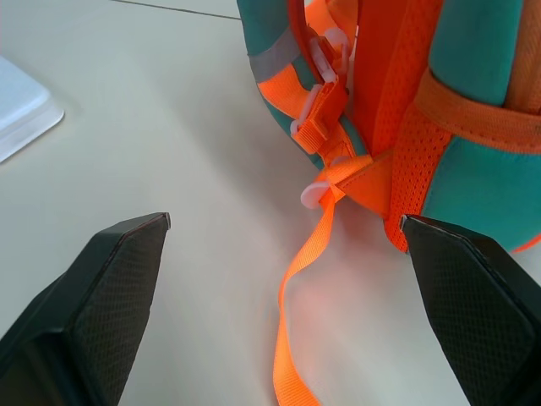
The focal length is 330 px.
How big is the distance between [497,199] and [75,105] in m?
0.27

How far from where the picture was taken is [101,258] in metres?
0.07

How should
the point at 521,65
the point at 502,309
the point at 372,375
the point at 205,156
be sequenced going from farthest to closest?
the point at 205,156 > the point at 372,375 > the point at 521,65 > the point at 502,309

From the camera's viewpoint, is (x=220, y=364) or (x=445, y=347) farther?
(x=220, y=364)

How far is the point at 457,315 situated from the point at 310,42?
0.14 m

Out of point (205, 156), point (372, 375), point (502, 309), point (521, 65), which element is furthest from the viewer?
point (205, 156)

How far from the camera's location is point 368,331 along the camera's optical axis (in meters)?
0.14

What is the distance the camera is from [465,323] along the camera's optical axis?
6.9cm

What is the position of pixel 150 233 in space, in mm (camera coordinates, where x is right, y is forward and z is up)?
(-30, 86, -8)

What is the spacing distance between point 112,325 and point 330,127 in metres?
0.13

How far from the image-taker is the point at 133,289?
0.07 meters

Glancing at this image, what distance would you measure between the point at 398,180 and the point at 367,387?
8.4cm

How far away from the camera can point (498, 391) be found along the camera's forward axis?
61 mm

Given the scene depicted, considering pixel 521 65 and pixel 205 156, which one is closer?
pixel 521 65

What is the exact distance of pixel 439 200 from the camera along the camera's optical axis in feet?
0.40

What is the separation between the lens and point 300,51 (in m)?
0.16

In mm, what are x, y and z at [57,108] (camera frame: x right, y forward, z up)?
(-152, 241, 69)

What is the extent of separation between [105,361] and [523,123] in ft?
0.38

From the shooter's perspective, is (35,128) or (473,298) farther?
(35,128)

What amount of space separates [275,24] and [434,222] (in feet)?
0.36

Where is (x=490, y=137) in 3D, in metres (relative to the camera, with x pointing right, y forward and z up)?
(0.064, 0.095, 0.019)

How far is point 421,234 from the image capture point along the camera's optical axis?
0.294ft

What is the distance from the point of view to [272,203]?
189 millimetres
